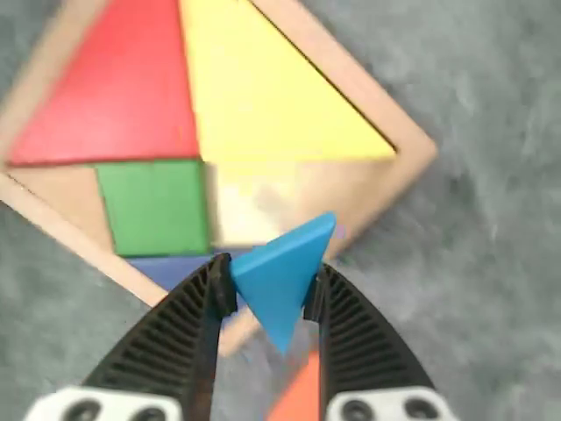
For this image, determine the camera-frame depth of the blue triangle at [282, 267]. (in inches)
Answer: 4.6 in from the camera.
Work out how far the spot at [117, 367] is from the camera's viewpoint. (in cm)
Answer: That's 8.3 cm.
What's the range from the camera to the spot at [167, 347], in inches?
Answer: 3.5 in or so.
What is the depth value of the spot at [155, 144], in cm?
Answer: Close to 14.3 cm.
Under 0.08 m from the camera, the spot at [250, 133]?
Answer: no
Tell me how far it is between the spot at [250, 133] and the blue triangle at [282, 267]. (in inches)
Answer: 2.1 in
